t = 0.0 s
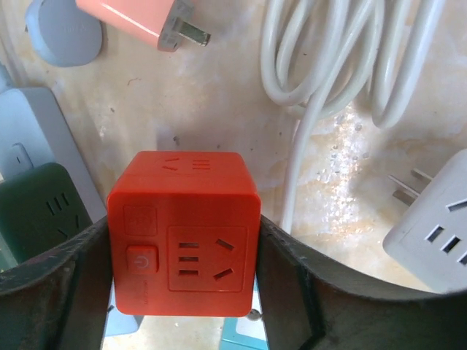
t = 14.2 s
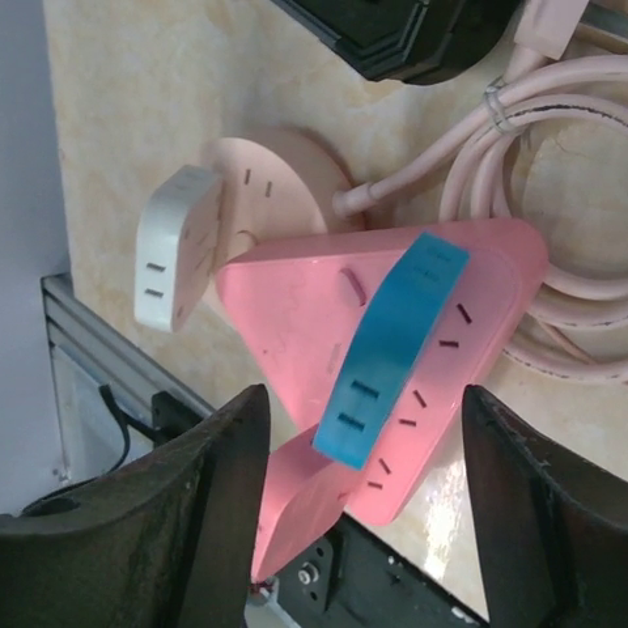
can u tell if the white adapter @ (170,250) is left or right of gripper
left

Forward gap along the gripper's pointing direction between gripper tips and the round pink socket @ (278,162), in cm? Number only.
12.4

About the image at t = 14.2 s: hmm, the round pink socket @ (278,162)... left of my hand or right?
left

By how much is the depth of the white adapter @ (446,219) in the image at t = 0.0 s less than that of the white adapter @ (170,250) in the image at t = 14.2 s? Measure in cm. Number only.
9.2

